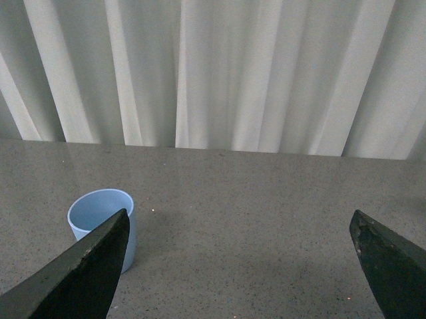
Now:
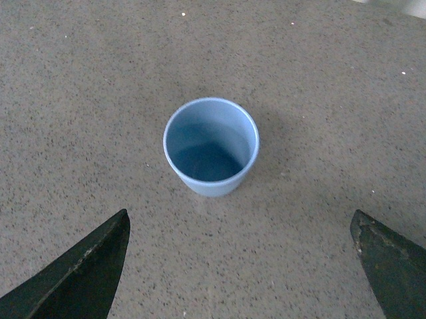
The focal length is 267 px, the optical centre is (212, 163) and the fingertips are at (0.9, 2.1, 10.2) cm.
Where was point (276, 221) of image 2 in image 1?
[171, 280]
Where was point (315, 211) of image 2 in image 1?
[199, 264]
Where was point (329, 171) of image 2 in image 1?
[204, 237]
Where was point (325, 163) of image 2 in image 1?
[200, 233]
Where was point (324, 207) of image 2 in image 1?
[205, 260]
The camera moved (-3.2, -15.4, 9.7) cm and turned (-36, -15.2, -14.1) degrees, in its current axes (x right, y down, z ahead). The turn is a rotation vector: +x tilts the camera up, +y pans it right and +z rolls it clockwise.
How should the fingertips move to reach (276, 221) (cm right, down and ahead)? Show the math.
Match in image 1: (171, 280)
Lens distortion: small
With the camera's turn undone = (171, 280) rotated by (36, 15.2, 14.1) degrees = (239, 101)
Parallax in y = 101 − 221 = -120 px
Pixels from centre = 101 − 163 = -62 px
Depth = (focal length × move down − pixels from centre × move ahead) ÷ parallax = (267 × (-15.4) − (-62) × 9.7) ÷ (-120) = (-4111.8 − (-601.4)) ÷ (-120) = -3510.4 ÷ (-120) = 29.3 cm
Right of the camera = (x − centre x) × depth ÷ focal length = (276 − 212) × 29.3 ÷ 267 = 7.0 cm
Down from the camera = (y − centre y) × depth ÷ focal length = (221 − 163) × 29.3 ÷ 267 = 6.4 cm
Offset = (right, down, depth) − fingertips = (7.0, 6.4, 29.3) − (0.9, 2.1, 10.2) = (6.1, 4.3, 19.1) cm
Would the fingertips close on that exact spot? no
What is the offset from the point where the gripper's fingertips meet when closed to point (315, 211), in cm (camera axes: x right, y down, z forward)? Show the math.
Match in image 1: (199, 264)
Lens distortion: small
With the camera's turn undone = (199, 264) rotated by (36, 15.2, 14.1) degrees = (269, 94)
Parallax in y = 94 − 211 = -117 px
Pixels from centre = 94 − 163 = -69 px
Depth = (focal length × move down − pixels from centre × move ahead) ÷ parallax = (267 × (-15.4) − (-69) × 9.7) ÷ (-117) = (-4111.8 − (-669.3)) ÷ (-117) = -3442.5 ÷ (-117) = 29.4 cm
Right of the camera = (x − centre x) × depth ÷ focal length = (315 − 212) × 29.4 ÷ 267 = 11.3 cm
Down from the camera = (y − centre y) × depth ÷ focal length = (211 − 163) × 29.4 ÷ 267 = 5.3 cm
Offset = (right, down, depth) − fingertips = (11.3, 5.3, 29.4) − (0.9, 2.1, 10.2) = (10.4, 3.2, 19.2) cm
Would the fingertips close on that exact spot? no
